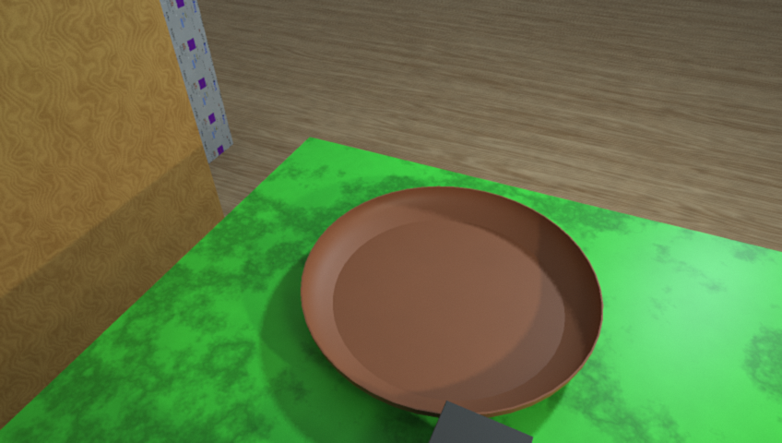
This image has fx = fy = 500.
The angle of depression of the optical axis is 41°.
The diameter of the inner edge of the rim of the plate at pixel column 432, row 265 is 25.1 centimetres.
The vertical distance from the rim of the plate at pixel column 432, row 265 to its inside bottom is 2.6 centimetres.
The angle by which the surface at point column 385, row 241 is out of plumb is 90°.
